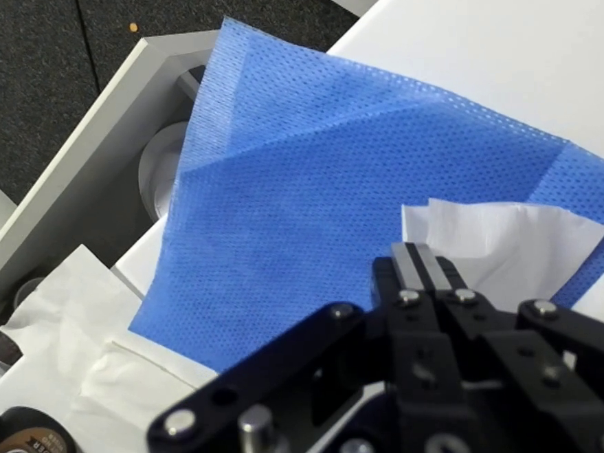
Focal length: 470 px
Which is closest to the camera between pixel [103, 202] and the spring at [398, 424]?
no spring in this image
